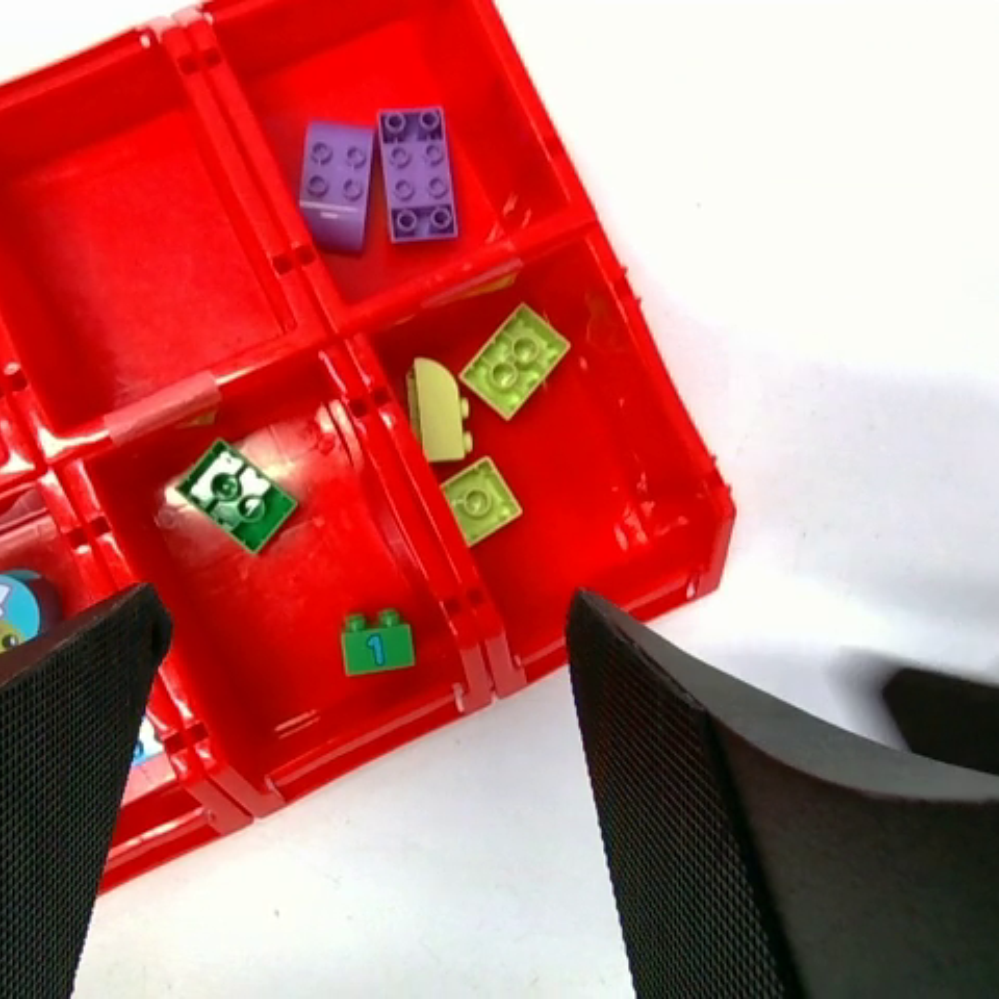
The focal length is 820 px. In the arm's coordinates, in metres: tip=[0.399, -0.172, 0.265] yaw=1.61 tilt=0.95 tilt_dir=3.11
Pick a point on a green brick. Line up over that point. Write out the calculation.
Green brick: pixel (527, 348)
Spot straight below the gripper: (331, 573)
Offset right in the picture ≈ 0.091 m
Offset up in the picture ≈ 0.109 m
Picture right, in the arm's axes = (cos(yaw), sin(yaw)) = (cos(1.61), sin(1.61)) = (-0.039, 0.999)
Picture up, in the arm's axes = (-sin(yaw), cos(yaw)) = (-0.999, -0.039)
Move = offset right × picture right + offset up × picture up = 0.091 × (-0.039, 0.999) + 0.109 × (-0.999, -0.039) = (-0.112, 0.087) m
New position = tip + move = (0.399, -0.172) + (-0.112, 0.087) = (0.287, -0.085) m
Distance to move = √((-0.112)² + 0.087²) = 0.142 m
Lined up already (within 0.02 m)? 0.142 ≥ 0.02, so no
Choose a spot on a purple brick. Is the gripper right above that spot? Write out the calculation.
Purple brick: pixel (417, 155)
Spot straight below the gripper: (331, 573)
Offset right in the picture ≈ 0.036 m
Offset up in the picture ≈ 0.197 m
Picture right, in the arm's axes = (cos(yaw), sin(yaw)) = (cos(1.61), sin(1.61)) = (-0.039, 0.999)
Picture up, in the arm's axes = (-sin(yaw), cos(yaw)) = (-0.999, -0.039)
Move = offset right × picture right + offset up × picture up = 0.036 × (-0.039, 0.999) + 0.197 × (-0.999, -0.039) = (-0.198, 0.028) m
New position = tip + move = (0.399, -0.172) + (-0.198, 0.028) = (0.201, -0.144) m
Distance to move = √((-0.198)² + 0.028²) = 0.200 m
Lined up (within 0.02 m)? 0.200 ≥ 0.02, so no
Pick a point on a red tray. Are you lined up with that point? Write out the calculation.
Red tray: pixel (9, 306)
Spot straight below the gripper: (331, 573)
Offset right in the picture ≈ -0.132 m
Offset up in the picture ≈ 0.106 m
Picture right, in the arm's axes = (cos(yaw), sin(yaw)) = (cos(1.61), sin(1.61)) = (-0.039, 0.999)
Picture up, in the arm's axes = (-sin(yaw), cos(yaw)) = (-0.999, -0.039)
Move = offset right × picture right + offset up × picture up = -0.132 × (-0.039, 0.999) + 0.106 × (-0.999, -0.039) = (-0.101, -0.136) m
New position = tip + move = (0.399, -0.172) + (-0.101, -0.136) = (0.298, -0.308) m
Distance to move = √((-0.101)² + (-0.136)²) = 0.169 m
Lined up (within 0.02 m)? 0.169 ≥ 0.02, so no
